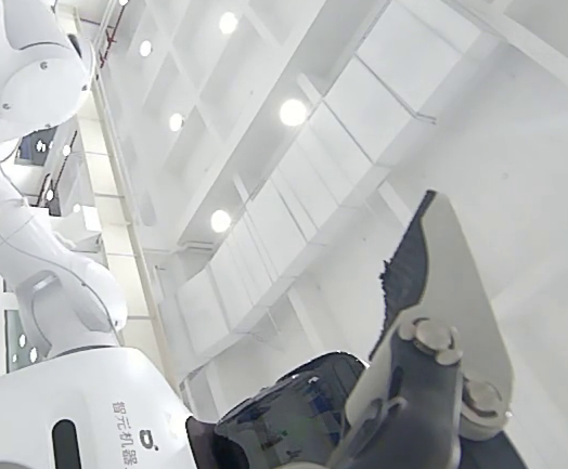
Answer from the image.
please estimate depth for the point at (560, 335)
Write numbers in words.
=> four hundred seventy-nine centimetres
If I'm looking through this camera, how far away is the point at (353, 112)? Write numbers in words.
=> five hundred forty-seven centimetres
How far away from the viewer does the point at (260, 4) sit? Write numbers in words.
=> six hundred forty-four centimetres
The point at (540, 83) is how far from the point at (560, 335)? Write numbers in words.
=> two hundred five centimetres
